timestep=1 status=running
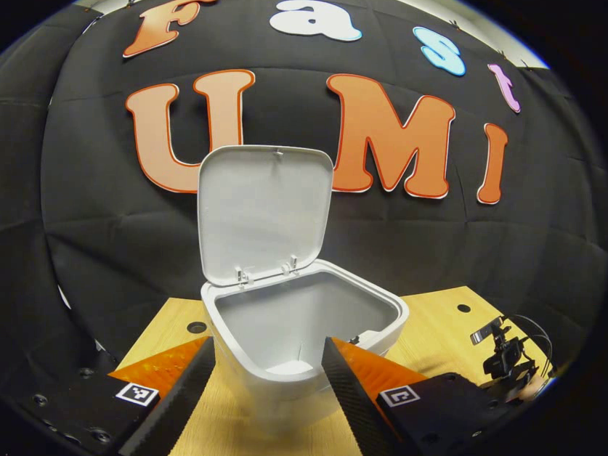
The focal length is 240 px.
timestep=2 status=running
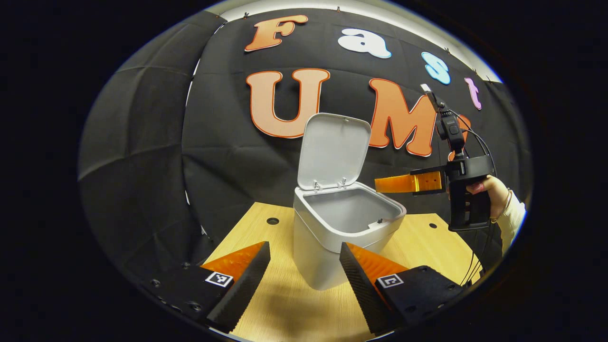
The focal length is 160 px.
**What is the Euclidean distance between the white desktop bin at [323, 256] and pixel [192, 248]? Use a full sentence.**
Pixel [192, 248] lies at a distance from the white desktop bin at [323, 256] of about 87.0 centimetres.

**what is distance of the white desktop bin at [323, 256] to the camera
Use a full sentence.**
The white desktop bin at [323, 256] has a depth from the camera of 25.2 centimetres.

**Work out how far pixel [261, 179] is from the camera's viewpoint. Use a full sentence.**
The depth of pixel [261, 179] is 69.2 centimetres.

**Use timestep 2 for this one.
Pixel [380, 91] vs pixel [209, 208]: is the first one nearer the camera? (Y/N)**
Y

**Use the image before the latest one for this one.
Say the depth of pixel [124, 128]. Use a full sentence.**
The depth of pixel [124, 128] is 40.1 centimetres.

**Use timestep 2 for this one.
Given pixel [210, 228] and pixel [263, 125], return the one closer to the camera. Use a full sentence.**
Between pixel [210, 228] and pixel [263, 125], the one more in the foreground is pixel [263, 125].

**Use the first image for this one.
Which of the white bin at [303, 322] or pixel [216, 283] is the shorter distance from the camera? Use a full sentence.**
Depth-wise, of the white bin at [303, 322] and pixel [216, 283], the nearer is pixel [216, 283].

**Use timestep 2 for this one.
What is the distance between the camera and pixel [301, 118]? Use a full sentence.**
Pixel [301, 118] has a depth from the camera of 54.4 centimetres.

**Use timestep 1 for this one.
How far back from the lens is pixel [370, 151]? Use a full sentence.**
In camera coordinates, pixel [370, 151] has a depth of 52.1 centimetres.

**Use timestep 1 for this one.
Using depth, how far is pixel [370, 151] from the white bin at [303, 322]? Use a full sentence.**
Between pixel [370, 151] and the white bin at [303, 322], the distance is 46.7 centimetres.

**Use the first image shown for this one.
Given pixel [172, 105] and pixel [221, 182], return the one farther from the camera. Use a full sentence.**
Of pixel [172, 105] and pixel [221, 182], the more remote from the camera is pixel [172, 105].

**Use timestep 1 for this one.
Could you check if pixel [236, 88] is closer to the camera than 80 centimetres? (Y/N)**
Y

